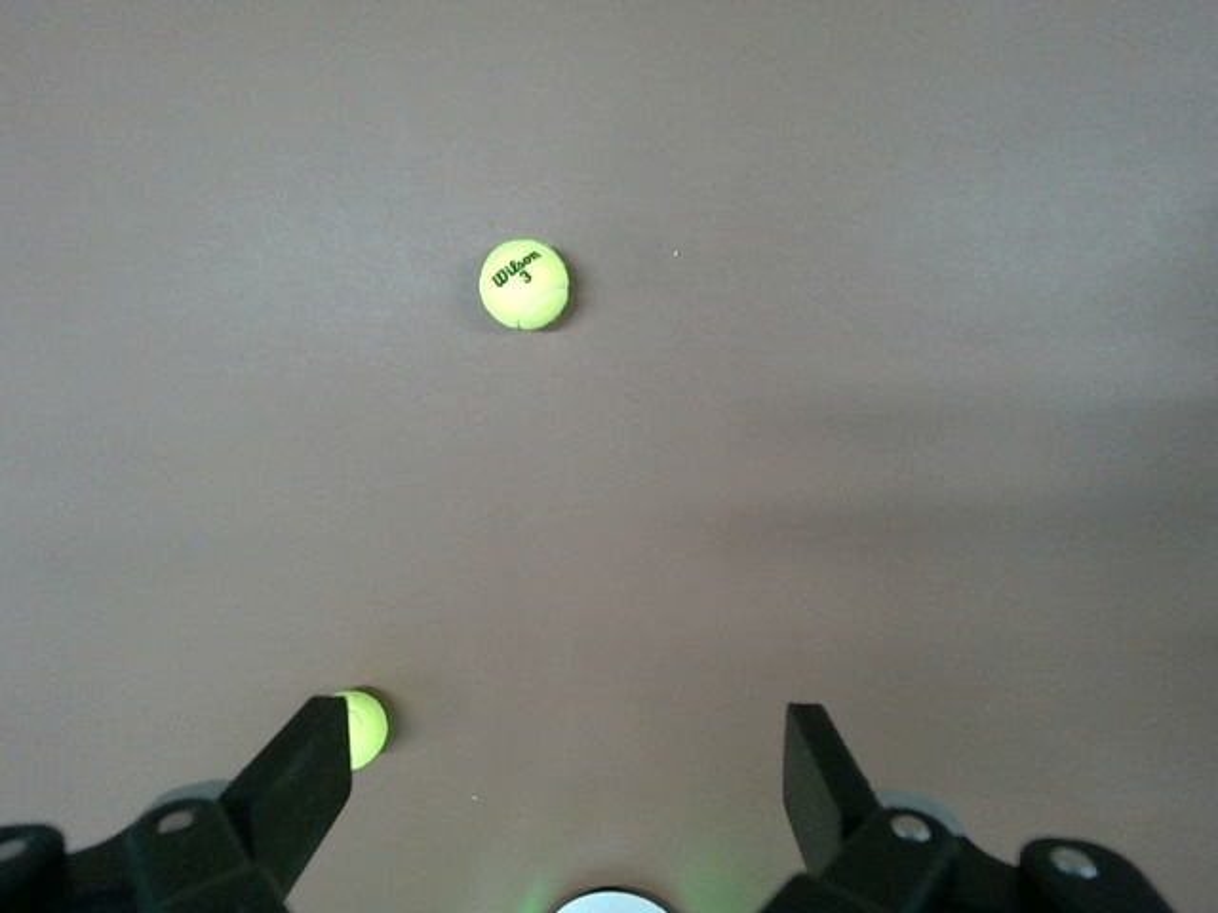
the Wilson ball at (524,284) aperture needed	3 inches.
